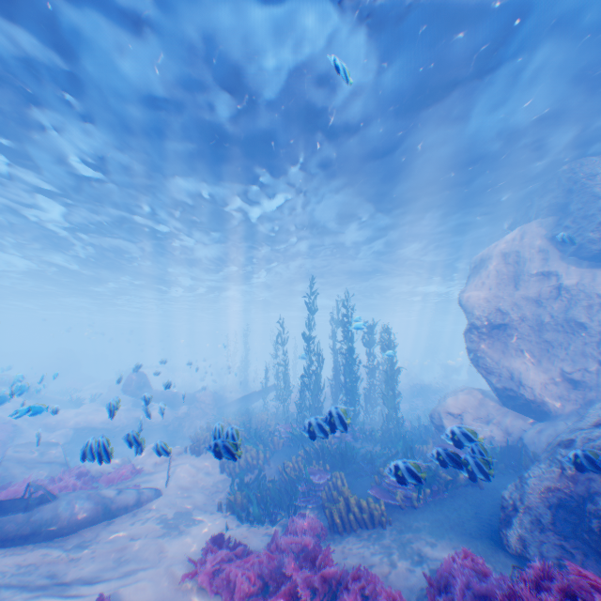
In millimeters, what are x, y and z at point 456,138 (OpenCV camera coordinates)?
(5943, -6157, 11422)

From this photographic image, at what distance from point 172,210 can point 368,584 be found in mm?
17830

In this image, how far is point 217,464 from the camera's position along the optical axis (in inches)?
487

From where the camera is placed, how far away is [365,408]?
16484mm

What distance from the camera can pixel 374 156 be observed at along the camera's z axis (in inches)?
491

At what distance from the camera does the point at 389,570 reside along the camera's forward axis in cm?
554

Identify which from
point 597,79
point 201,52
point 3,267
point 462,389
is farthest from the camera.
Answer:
point 3,267

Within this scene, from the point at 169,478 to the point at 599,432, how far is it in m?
12.7

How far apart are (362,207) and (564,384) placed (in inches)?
459

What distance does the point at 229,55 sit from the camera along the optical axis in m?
8.39

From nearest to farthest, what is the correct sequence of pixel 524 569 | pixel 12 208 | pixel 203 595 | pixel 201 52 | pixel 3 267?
pixel 524 569 → pixel 203 595 → pixel 201 52 → pixel 12 208 → pixel 3 267

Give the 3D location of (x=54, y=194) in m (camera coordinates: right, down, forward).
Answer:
(-12.78, -5.50, 15.64)

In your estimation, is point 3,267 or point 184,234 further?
point 3,267

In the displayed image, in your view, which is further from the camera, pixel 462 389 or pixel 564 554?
pixel 462 389

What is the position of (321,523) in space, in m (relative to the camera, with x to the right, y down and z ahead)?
(0.53, 5.61, 7.55)

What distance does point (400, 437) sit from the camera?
11.6 metres

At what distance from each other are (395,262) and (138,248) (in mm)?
20881

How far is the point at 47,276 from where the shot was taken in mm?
31438

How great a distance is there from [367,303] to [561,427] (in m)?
35.8

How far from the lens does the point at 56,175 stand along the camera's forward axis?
549 inches

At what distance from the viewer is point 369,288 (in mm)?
35438

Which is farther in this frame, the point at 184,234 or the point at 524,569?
the point at 184,234

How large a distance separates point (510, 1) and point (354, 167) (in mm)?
6759
